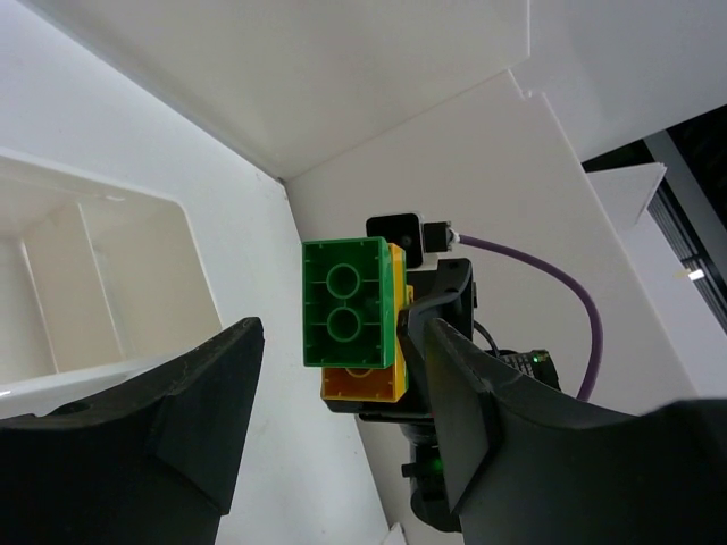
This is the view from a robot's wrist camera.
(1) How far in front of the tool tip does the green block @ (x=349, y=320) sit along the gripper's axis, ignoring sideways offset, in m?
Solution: Still 0.012 m.
